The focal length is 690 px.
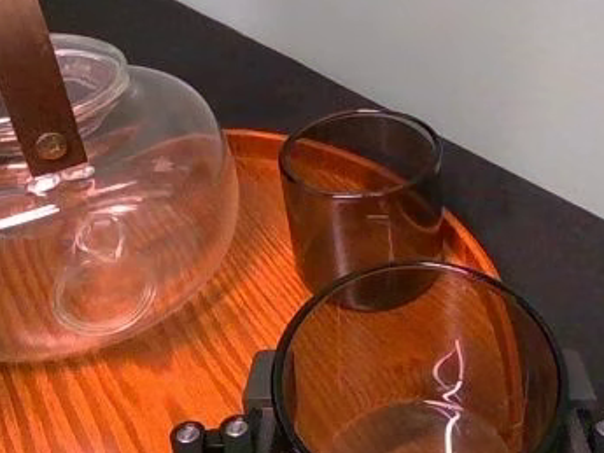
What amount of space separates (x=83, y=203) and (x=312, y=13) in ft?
1.014

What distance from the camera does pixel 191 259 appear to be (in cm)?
30.9

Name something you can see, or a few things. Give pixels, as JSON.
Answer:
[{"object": "glass", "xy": [415, 389]}]

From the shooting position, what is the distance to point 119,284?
283 millimetres

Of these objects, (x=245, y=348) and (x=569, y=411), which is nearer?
(x=569, y=411)

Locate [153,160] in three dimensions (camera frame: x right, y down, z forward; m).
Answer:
(-0.061, -0.028, 0.295)

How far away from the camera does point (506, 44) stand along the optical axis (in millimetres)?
369

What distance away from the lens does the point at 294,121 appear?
0.485 meters

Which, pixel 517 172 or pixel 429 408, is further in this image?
pixel 517 172

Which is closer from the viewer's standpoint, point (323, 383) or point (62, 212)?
point (323, 383)

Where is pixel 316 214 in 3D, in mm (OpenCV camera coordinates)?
(7, -6, 299)

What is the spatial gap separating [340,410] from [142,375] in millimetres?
127

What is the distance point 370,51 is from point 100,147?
253 mm

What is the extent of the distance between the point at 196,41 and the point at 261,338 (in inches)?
15.68

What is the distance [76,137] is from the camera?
0.259 m

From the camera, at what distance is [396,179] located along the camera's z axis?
0.329 metres

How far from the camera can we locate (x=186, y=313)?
0.327 meters

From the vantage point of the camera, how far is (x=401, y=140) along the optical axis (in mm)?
325
